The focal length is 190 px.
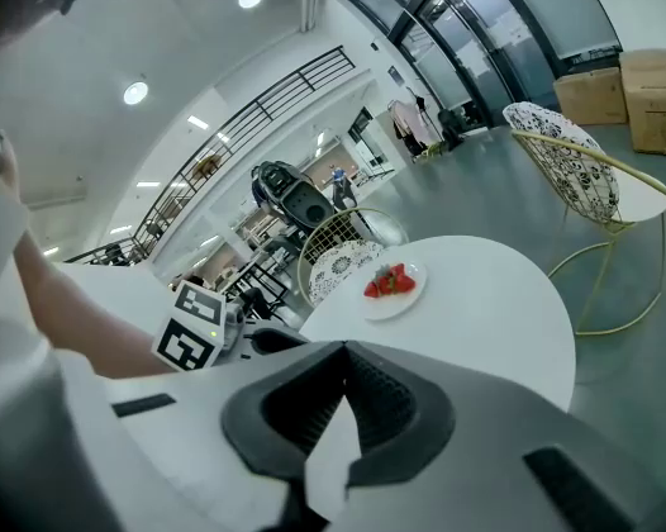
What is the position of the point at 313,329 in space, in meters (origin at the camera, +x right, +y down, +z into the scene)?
(-0.047, 0.151, 0.444)

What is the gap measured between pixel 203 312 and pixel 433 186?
3066mm

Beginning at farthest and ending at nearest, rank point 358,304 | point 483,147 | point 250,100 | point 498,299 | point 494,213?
point 250,100, point 483,147, point 494,213, point 358,304, point 498,299

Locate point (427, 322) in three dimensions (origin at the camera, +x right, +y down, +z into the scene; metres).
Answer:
(0.133, 0.082, 0.251)

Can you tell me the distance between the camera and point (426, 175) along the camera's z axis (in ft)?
9.875

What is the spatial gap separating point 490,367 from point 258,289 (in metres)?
2.437

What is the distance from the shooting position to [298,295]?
9.234 ft

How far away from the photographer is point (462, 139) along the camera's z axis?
113.81 inches

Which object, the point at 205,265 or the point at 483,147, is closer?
the point at 483,147

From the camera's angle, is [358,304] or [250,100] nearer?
[358,304]

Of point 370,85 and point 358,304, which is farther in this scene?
point 370,85

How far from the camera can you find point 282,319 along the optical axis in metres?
2.521

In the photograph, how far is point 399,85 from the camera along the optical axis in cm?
300.7

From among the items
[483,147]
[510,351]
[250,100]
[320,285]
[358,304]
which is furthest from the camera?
[250,100]

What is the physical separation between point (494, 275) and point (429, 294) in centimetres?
10.2

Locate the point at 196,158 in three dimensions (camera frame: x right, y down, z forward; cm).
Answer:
(-351.3, -263.3, 391.6)

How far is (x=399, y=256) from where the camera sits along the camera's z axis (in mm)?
425

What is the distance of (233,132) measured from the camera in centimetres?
382.9

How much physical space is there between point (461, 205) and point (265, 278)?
3.046m

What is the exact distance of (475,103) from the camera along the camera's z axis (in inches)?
85.24

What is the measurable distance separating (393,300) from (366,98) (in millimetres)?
6165

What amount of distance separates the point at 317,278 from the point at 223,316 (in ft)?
2.406

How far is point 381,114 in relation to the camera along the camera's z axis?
383.2 cm
